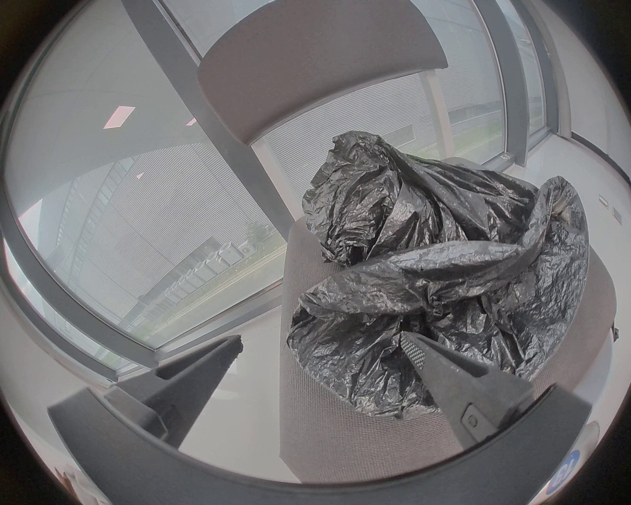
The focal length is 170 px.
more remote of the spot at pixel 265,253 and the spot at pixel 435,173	the spot at pixel 265,253
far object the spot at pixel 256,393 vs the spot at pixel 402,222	the spot at pixel 256,393
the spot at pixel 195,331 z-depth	783 millimeters
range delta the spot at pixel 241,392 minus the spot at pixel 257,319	-230 millimeters
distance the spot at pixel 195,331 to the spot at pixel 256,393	539 millimeters
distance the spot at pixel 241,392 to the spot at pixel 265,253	573 millimeters
